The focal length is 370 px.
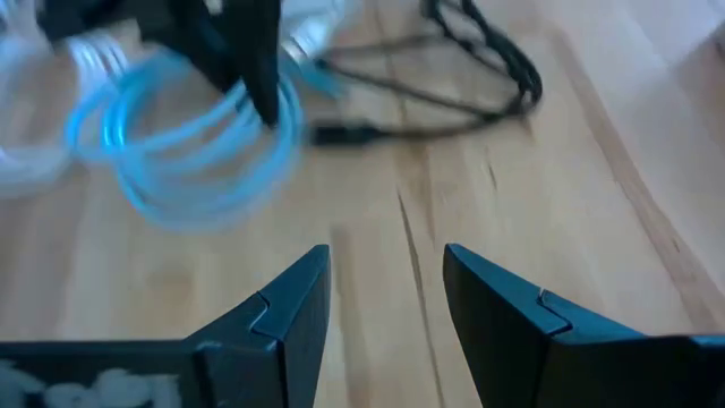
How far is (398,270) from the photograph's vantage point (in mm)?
201

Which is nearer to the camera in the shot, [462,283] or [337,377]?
[462,283]

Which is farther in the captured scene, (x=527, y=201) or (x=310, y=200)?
(x=310, y=200)

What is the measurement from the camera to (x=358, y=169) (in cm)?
23.1

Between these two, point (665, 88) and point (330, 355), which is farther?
point (665, 88)

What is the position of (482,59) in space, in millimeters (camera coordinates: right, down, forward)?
(83, -98, 249)

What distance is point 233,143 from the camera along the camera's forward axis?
0.252 m

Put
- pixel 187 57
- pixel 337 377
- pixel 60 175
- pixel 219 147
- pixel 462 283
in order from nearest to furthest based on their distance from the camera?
pixel 462 283 → pixel 337 377 → pixel 187 57 → pixel 219 147 → pixel 60 175

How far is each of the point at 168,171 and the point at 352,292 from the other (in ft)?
0.523

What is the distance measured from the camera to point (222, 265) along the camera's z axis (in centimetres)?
22.1

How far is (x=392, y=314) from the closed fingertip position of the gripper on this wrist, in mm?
92

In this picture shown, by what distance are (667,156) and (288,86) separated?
240 mm

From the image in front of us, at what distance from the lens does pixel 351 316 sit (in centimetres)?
19.5

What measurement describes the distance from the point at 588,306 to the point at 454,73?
6.42 inches

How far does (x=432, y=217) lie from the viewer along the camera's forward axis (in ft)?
0.689

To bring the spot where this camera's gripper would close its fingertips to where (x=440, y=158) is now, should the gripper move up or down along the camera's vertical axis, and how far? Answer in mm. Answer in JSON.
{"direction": "up", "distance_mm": 46}

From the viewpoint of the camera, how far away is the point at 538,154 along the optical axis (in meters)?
0.214

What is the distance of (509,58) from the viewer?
245 millimetres

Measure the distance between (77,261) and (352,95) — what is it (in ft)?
0.708

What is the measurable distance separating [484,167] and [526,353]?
16.5 cm

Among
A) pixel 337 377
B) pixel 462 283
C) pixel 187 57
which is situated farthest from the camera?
pixel 187 57

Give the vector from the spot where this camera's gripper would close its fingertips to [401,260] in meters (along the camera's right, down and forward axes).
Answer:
(0.012, 0.013, 0.094)

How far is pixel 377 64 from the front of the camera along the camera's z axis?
26.5 centimetres

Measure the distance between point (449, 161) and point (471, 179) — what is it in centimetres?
1.8

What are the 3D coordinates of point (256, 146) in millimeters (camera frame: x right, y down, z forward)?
(-72, -39, 254)

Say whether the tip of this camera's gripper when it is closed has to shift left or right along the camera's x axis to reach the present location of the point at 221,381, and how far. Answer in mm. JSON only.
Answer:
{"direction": "left", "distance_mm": 25}

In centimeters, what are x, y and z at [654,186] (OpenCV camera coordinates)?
(15.7, -0.9, 19.4)
